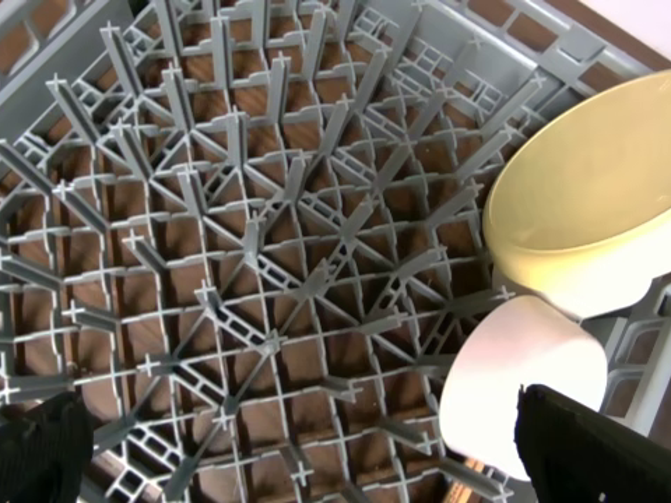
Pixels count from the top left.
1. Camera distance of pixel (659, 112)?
29.7 centimetres
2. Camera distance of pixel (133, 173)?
36.9 centimetres
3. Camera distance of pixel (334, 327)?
36.5 centimetres
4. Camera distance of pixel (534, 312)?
29.4 centimetres
